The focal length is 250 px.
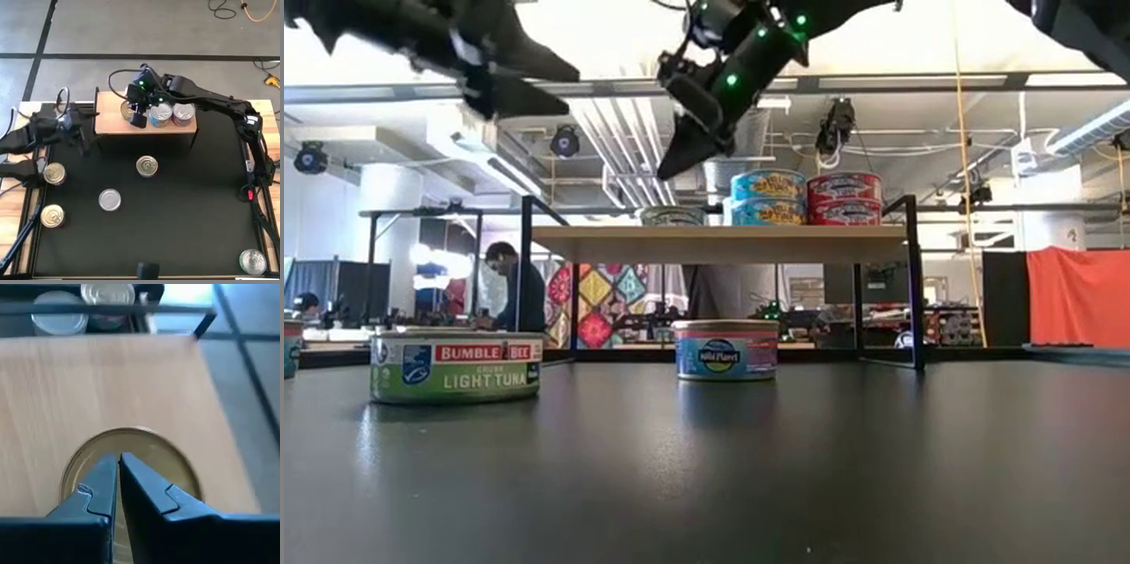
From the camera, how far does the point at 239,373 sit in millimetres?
1657

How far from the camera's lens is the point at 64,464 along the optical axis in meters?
0.172

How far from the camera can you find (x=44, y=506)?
15.7 cm

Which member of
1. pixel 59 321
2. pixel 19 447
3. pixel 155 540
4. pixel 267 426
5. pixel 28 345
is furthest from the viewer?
pixel 267 426

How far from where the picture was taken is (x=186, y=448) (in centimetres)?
20.9

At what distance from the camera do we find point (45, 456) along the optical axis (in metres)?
0.170

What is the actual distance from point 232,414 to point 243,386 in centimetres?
23.2

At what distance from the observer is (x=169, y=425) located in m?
0.212

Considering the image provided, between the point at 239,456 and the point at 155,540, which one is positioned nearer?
the point at 155,540

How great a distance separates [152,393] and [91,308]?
0.221m

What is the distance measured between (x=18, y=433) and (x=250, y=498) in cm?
18.1

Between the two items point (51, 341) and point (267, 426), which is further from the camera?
point (267, 426)

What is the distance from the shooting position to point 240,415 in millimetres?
1516

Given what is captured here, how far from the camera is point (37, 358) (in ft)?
0.650

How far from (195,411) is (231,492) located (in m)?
0.070

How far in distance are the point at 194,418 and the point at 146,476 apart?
14.9 cm

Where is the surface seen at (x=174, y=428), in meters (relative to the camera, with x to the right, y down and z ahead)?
(0.027, 0.004, 0.213)

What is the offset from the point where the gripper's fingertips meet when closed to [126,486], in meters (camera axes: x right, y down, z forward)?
(0.002, 0.003, -0.019)

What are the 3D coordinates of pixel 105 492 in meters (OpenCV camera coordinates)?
(-0.010, 0.019, 0.069)

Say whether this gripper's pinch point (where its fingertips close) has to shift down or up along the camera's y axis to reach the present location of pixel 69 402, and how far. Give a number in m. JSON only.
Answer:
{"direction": "up", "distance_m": 0.035}

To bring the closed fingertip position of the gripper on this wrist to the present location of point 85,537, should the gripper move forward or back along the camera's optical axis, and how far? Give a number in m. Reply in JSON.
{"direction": "back", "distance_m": 0.076}

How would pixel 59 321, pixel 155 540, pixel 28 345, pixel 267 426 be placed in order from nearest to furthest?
pixel 155 540 < pixel 28 345 < pixel 59 321 < pixel 267 426

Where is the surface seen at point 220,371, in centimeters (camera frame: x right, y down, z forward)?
(47.8, -31.8, 162.3)

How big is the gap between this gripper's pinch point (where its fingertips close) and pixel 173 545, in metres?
0.056

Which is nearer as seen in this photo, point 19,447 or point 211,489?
point 19,447

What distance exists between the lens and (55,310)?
354 millimetres

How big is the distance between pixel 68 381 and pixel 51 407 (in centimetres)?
2.7
